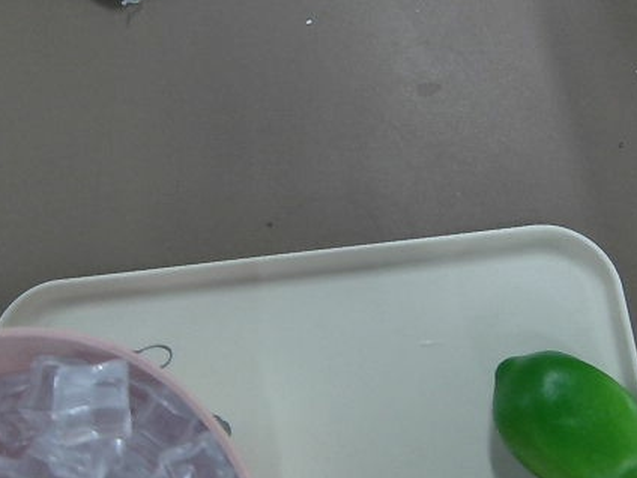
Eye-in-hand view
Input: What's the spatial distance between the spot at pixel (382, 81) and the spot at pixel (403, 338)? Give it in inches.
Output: Roughly 5.5 inches in a straight line.
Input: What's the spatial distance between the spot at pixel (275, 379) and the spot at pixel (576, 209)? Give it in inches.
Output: Roughly 6.7 inches in a straight line.
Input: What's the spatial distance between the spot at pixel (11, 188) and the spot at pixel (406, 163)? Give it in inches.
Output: Roughly 8.6 inches in a straight line.
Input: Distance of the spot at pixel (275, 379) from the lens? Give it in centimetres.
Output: 33.7 centimetres.
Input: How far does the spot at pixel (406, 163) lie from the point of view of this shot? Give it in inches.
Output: Somewhere near 14.2 inches.
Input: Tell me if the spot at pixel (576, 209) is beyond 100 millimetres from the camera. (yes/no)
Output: yes
